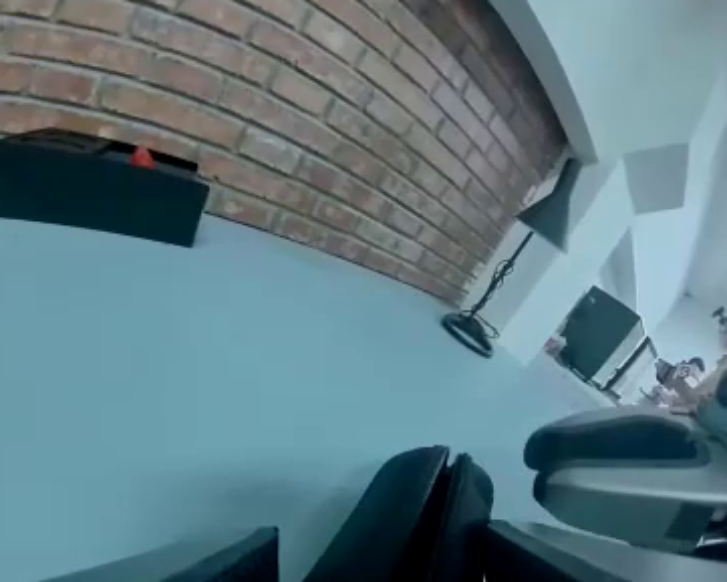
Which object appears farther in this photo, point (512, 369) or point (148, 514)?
point (512, 369)

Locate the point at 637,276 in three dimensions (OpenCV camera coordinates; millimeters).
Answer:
(1782, -206, 1622)

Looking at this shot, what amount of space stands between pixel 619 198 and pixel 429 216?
29.05 inches

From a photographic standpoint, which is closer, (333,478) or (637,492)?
(637,492)

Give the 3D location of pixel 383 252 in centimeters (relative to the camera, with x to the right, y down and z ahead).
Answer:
(5.1, -10.0, 80.5)

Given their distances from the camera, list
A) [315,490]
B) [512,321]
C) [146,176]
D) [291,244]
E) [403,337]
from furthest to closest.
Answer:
[512,321] → [291,244] → [403,337] → [146,176] → [315,490]

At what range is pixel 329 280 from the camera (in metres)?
0.54

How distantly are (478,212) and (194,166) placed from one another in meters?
0.74

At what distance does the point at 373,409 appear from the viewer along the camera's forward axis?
257 mm

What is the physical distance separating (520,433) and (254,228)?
0.60 m

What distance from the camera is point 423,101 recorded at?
2.129ft

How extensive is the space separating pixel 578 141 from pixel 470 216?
43.0cm

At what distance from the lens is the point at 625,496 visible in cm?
7.0

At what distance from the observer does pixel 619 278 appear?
1.79 m

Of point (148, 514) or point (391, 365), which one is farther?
point (391, 365)

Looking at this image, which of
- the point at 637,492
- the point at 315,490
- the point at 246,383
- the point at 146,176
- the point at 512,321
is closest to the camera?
the point at 637,492

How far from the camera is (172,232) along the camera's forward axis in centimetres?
34.9

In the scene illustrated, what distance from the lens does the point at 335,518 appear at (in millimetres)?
141

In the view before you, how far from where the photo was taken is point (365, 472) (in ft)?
0.61

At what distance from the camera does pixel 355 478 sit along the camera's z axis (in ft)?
0.58

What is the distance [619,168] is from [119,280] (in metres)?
1.25

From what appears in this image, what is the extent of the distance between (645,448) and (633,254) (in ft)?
6.05

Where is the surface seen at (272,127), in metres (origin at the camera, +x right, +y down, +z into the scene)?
(-0.161, -0.299, 0.543)
